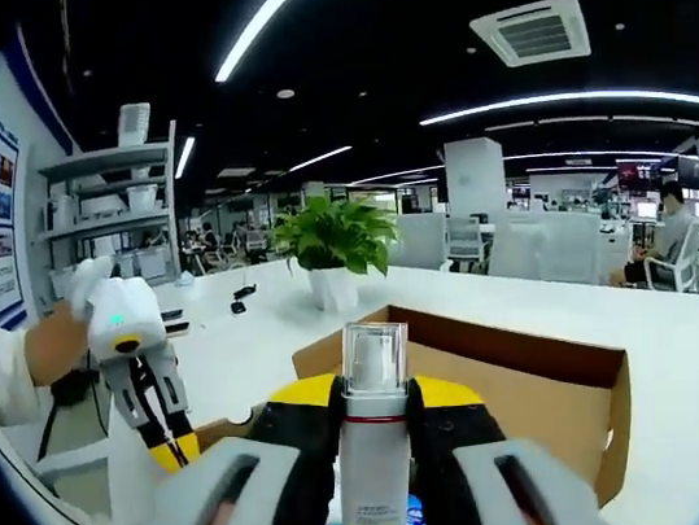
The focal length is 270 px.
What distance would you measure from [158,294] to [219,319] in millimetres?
669

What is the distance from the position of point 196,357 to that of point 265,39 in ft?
8.432

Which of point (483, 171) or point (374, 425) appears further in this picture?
point (483, 171)

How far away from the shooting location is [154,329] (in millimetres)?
172

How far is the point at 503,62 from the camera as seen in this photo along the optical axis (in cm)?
190.7

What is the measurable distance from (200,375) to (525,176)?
565.1 centimetres

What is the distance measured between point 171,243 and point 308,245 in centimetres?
179.2

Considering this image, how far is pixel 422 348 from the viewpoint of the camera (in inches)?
12.36

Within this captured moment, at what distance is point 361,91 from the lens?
2922 mm

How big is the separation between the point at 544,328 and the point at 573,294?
274 mm

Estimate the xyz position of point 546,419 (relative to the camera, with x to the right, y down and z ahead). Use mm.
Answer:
(161, 133, 155)

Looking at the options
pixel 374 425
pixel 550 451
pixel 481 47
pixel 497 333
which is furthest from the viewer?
pixel 481 47

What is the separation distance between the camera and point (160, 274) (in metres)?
1.928

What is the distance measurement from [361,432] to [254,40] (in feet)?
8.465

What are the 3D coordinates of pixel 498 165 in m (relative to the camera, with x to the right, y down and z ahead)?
(2.863, -1.878, 4.475)

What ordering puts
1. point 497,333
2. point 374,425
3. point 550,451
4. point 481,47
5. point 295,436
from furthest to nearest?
point 481,47
point 497,333
point 550,451
point 374,425
point 295,436

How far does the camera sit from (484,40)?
150.7cm

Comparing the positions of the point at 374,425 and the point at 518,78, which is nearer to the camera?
the point at 374,425

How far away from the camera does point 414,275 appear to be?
1.095 metres

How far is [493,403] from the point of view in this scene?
196 mm

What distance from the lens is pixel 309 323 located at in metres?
0.701

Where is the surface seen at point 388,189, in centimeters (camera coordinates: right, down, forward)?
(72.0, -135.3, 493.5)

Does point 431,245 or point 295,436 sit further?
point 431,245
